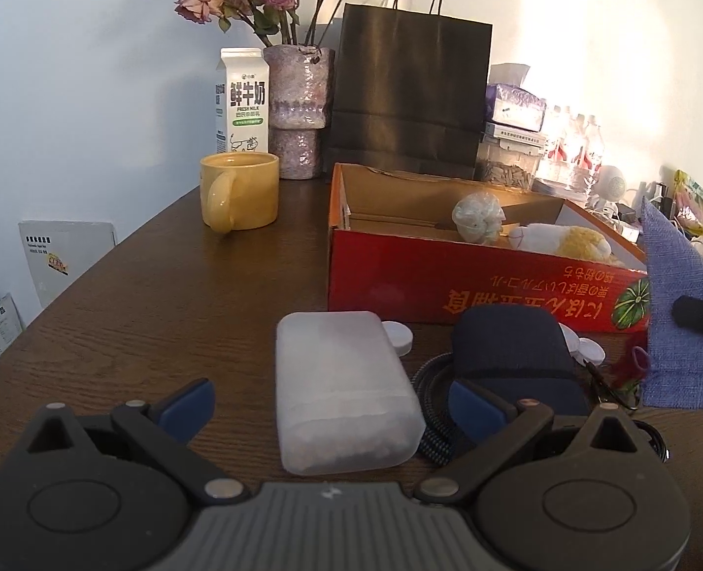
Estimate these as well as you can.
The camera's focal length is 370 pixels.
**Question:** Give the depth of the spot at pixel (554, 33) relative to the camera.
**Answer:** 545 millimeters

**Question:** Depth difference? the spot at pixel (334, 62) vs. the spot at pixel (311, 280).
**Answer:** 229 millimeters

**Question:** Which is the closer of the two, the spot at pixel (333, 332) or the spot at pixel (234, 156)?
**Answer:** The spot at pixel (333, 332)

